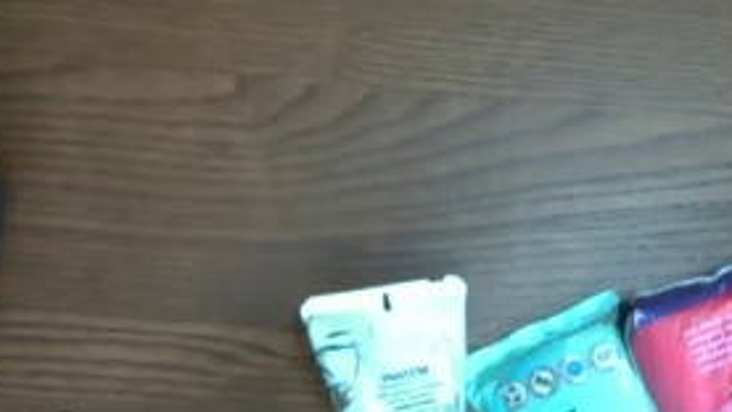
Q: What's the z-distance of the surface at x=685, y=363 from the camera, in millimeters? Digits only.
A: 353
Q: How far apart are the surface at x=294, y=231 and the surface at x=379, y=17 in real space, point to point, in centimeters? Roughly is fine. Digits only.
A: 12
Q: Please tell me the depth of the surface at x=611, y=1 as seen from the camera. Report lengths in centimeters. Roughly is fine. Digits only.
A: 44
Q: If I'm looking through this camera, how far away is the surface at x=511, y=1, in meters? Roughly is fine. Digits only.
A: 0.44
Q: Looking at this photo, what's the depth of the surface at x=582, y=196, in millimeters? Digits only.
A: 423
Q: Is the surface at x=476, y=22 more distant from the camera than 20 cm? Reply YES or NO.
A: YES.
